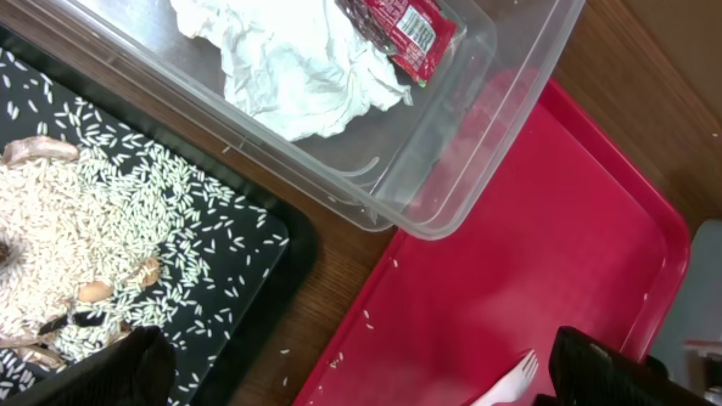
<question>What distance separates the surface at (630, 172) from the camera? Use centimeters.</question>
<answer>About 36.2 cm.</answer>
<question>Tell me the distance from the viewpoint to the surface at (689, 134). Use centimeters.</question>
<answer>About 41.0 cm.</answer>
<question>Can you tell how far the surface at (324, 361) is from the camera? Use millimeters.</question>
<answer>Its depth is about 280 mm.</answer>
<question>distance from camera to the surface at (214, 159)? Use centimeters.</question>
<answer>The camera is 24.5 cm from the surface at (214, 159).</answer>
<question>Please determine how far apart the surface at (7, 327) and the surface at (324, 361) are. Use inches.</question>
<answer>7.3 in</answer>
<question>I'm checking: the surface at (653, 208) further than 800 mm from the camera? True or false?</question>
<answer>false</answer>
